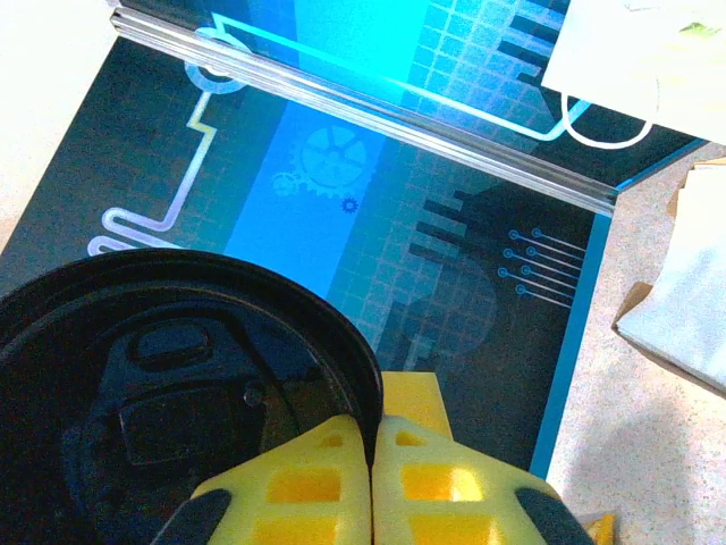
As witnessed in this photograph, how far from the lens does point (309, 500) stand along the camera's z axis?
0.07 meters

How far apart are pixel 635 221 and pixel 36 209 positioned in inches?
37.97

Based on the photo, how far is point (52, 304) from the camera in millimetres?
87

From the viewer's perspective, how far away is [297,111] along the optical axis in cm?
81.2

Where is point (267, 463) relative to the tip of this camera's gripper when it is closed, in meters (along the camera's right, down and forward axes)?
(-0.017, -0.005, -0.022)

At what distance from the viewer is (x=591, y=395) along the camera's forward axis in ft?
2.03

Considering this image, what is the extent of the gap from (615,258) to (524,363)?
225 millimetres

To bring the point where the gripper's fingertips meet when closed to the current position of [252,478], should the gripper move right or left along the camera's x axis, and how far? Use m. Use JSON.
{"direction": "left", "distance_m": 0.018}

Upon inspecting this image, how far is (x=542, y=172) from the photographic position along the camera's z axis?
31.36 inches

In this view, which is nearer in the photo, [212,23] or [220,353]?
[220,353]

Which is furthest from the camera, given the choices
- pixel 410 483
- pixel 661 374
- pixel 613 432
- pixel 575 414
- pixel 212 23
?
pixel 212 23

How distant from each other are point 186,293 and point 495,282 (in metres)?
0.74

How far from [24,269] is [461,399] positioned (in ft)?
2.46

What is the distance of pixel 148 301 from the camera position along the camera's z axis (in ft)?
0.30

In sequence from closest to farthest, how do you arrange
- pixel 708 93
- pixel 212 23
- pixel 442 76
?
1. pixel 708 93
2. pixel 442 76
3. pixel 212 23

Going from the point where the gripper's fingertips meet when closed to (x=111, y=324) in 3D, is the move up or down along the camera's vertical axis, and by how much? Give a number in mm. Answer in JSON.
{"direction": "up", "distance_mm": 24}

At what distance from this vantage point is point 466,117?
0.76 metres

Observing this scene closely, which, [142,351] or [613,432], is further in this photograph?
[613,432]

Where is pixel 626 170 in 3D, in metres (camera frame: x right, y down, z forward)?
(0.441, -0.178, 0.740)

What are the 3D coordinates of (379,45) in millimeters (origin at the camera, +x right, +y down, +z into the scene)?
(22, -350, 670)

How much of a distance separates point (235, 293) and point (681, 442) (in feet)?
1.70

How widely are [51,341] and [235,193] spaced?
28.43 inches

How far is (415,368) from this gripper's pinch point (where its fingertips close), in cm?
66.8

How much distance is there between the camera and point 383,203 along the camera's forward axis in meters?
0.80

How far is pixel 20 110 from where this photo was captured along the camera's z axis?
67.9 centimetres

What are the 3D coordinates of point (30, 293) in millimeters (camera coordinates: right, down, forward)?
(-63, 3, 83)

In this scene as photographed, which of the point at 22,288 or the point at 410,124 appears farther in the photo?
the point at 410,124
